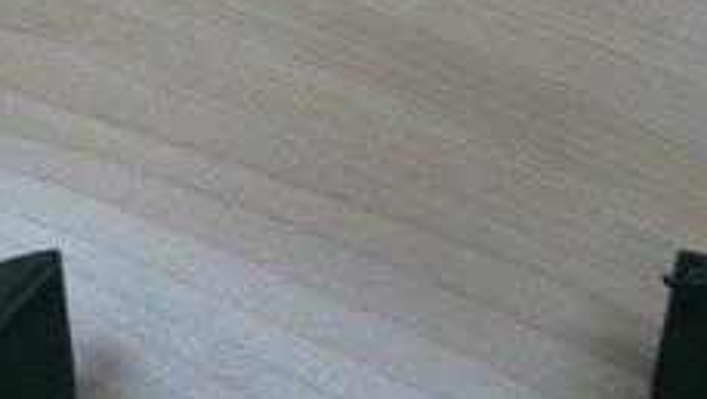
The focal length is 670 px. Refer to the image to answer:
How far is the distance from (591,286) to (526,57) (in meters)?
0.048

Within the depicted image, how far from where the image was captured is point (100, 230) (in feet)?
0.370

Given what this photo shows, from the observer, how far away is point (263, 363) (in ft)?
0.341

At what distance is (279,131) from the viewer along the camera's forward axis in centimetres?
12.5

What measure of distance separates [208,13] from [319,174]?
1.73 inches

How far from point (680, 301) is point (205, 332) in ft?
0.223

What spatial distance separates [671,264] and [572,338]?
0.023 metres

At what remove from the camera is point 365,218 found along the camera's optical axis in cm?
11.8

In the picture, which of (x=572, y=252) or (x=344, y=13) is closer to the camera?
(x=572, y=252)

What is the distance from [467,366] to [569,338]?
0.017 meters

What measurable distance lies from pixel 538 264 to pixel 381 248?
0.027 meters

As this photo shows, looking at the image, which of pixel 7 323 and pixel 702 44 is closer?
pixel 7 323

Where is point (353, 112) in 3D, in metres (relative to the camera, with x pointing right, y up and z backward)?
(0.000, 0.016, -0.128)

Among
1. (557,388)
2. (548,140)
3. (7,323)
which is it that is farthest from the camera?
(548,140)

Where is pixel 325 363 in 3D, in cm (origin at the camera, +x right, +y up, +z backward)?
(-0.5, -2.6, -10.5)

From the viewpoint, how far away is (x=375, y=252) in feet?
0.376

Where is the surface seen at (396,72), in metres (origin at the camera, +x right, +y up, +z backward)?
(0.008, 0.024, -0.133)

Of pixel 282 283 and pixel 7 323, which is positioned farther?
pixel 282 283

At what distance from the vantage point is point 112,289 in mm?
108

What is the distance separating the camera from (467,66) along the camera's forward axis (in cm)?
13.5

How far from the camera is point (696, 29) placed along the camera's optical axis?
0.143 metres

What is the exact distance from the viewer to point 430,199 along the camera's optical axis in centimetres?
12.0

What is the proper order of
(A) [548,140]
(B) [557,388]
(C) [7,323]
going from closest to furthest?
1. (C) [7,323]
2. (B) [557,388]
3. (A) [548,140]
